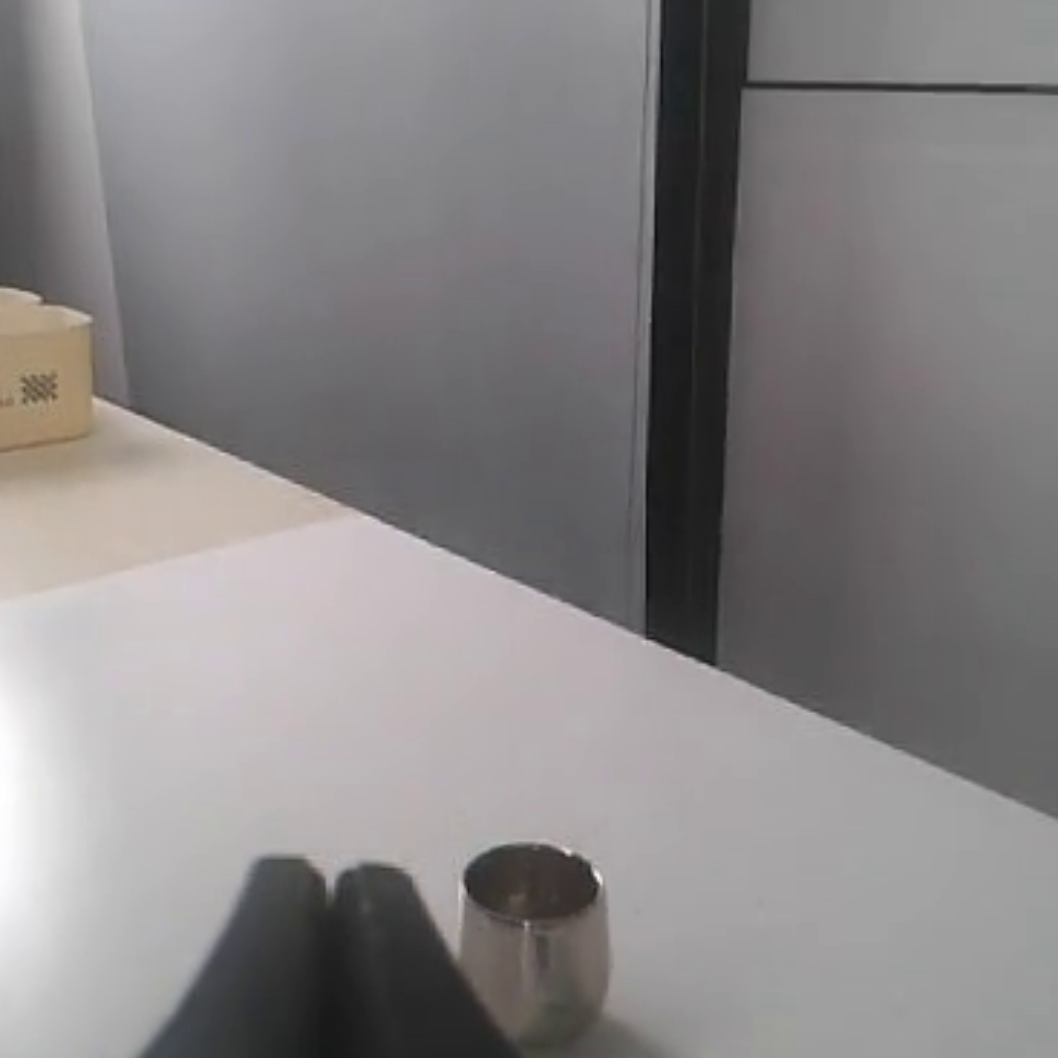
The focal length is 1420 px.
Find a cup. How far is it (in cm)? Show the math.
Position in the image: (531, 941)
Edges: (534, 843), (534, 1045)
Size in pixels = 1045 - 843 = 202 px
Real size ~ 9.3 cm
Depth = focal length * real size / size in pixels = 1420 * 9.3 / 202 = 65.4 cm
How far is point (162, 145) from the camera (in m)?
2.26
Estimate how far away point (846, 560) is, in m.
1.39
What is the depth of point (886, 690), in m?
1.38
